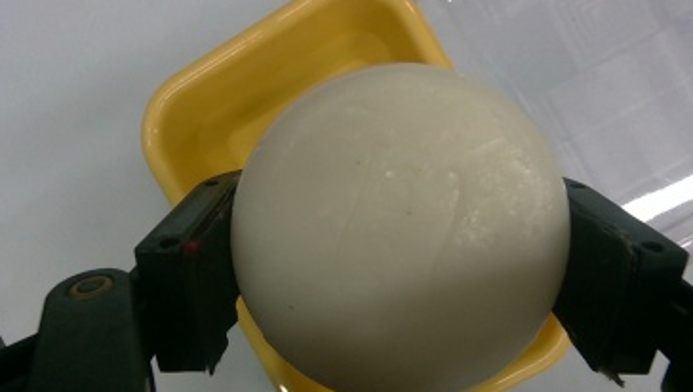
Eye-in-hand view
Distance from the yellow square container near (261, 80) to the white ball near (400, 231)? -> 8.7 cm
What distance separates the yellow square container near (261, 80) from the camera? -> 13.6 cm
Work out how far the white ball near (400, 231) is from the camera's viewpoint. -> 7.1 cm
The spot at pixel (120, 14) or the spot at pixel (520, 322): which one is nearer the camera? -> The spot at pixel (520, 322)
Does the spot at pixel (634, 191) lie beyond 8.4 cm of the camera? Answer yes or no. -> Yes
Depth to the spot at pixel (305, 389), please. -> 13.1 cm
